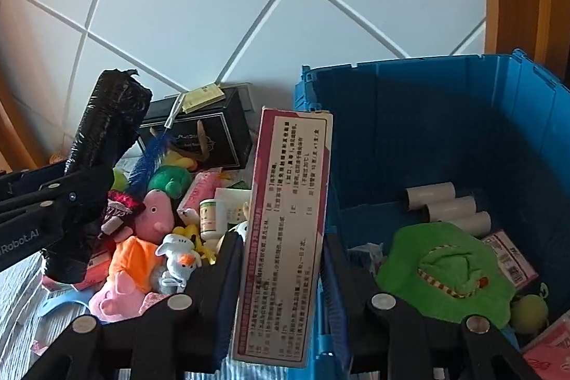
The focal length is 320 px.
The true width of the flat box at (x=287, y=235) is 2.7 centimetres.
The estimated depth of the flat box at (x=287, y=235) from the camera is 11.1 centimetres.
